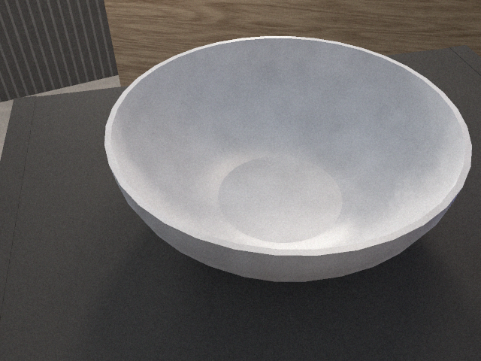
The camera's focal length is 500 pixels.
Q: How far away from the viewer does the surface at column 170, row 253 sit?
[a] 263 mm
[b] 532 mm
[c] 130 mm
A: [a]
Q: What's the camera depth reading for the bowl near column 287, row 156?
[a] 316 mm
[b] 593 mm
A: [a]
Q: closest to cam between the surface at column 445, row 154 and the surface at column 258, row 112?
[a] the surface at column 445, row 154
[b] the surface at column 258, row 112
A: [a]
Q: How much distance separates the camera from the surface at column 197, row 292?
[a] 137 mm
[b] 245 mm
A: [b]
